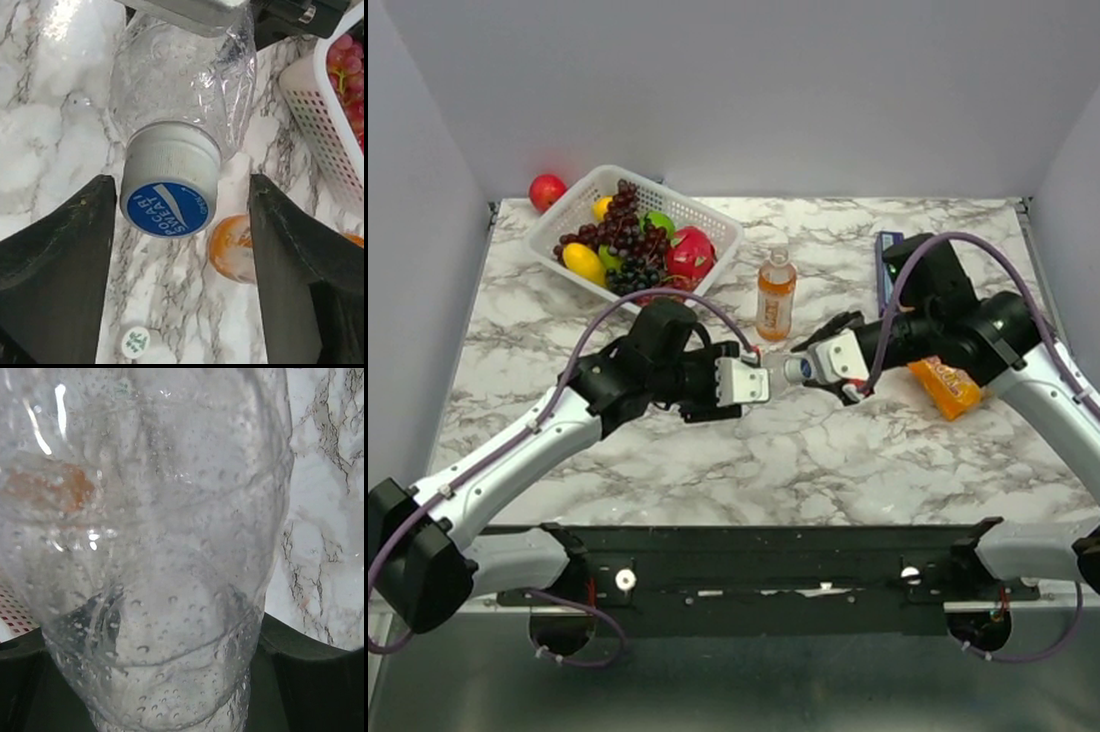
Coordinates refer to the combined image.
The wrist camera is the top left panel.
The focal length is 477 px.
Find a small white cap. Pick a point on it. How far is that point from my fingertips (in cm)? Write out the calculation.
Where the fingertips would meet: pixel (180, 187), depth ≈ 14.9 cm
Small white cap: pixel (133, 341), depth ≈ 42.7 cm
Ahead = object depth - fingertip depth = 42.7 - 14.9 = 27.8 cm
Right of the fingertips ≈ -5.4 cm
Down from the fingertips ≈ 17.6 cm
Straight-line distance = √(ahead² + right² + down²) = √(27.8² + (-5.4)² + 17.6²) = 33.3 cm
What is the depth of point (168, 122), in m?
0.13
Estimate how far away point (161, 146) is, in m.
0.13
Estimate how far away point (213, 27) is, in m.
0.13
